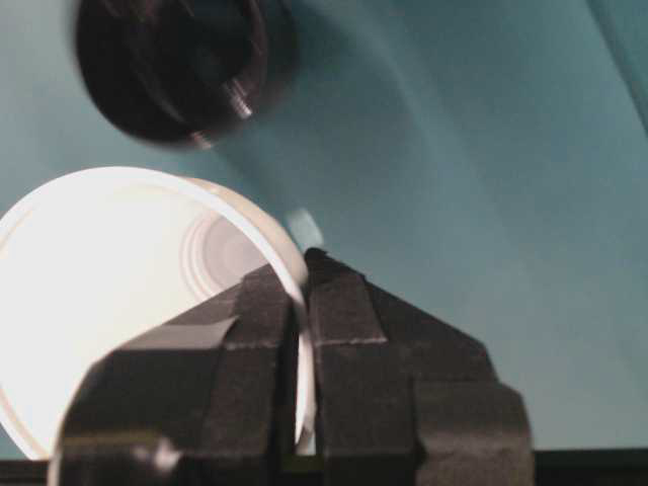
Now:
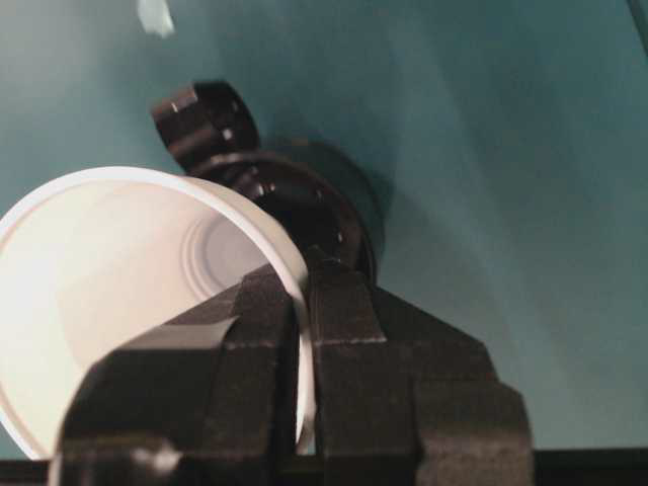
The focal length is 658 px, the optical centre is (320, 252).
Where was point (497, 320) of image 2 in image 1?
[416, 129]
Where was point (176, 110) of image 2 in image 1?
out of view
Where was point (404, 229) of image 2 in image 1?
[325, 49]
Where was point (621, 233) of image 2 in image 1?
[519, 30]
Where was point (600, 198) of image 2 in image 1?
out of view
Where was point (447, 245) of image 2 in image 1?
[364, 61]
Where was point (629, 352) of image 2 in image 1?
[539, 148]
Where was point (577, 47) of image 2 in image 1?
out of view
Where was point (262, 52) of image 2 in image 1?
out of view
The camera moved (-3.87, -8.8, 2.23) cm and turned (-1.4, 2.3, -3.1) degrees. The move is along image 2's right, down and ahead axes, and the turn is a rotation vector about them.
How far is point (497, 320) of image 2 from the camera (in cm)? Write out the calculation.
Match in image 1: (416, 129)
Lens distortion: small
With the camera's turn undone = (416, 129) rotated by (1.4, -2.3, 3.1) degrees = (396, 118)
Parallax in y = 118 - 320 = -202 px
Pixels from centre = 118 - 252 = -134 px
Depth = (focal length * move down - pixels from centre * move ahead) / parallax = (658 * (-8.8) - (-134) * 2.23) / (-202) = (-5790.4 - (-298.82)) / (-202) = -5491.58 / (-202) = 27.2 cm
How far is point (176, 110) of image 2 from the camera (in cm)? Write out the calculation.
Match in image 1: out of view, so can't triangulate
Depth by eye ≈ 20.5 cm
